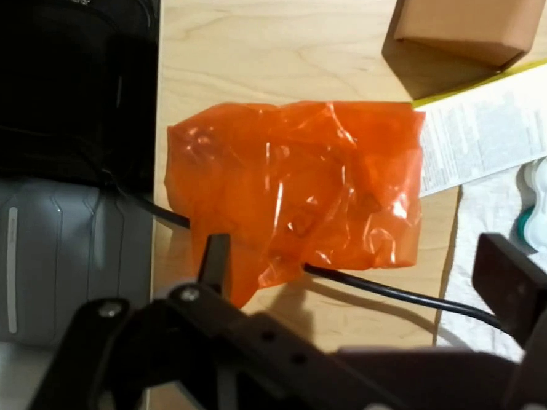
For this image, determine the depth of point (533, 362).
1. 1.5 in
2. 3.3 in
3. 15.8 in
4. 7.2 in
2. 3.3 in
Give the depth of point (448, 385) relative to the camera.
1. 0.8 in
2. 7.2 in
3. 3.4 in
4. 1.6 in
3. 3.4 in
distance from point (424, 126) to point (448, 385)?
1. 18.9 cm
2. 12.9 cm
1. 18.9 cm
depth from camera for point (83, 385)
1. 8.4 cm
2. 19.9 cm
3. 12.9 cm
1. 8.4 cm
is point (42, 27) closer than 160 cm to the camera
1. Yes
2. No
1. Yes
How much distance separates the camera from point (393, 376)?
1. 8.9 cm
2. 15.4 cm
1. 8.9 cm
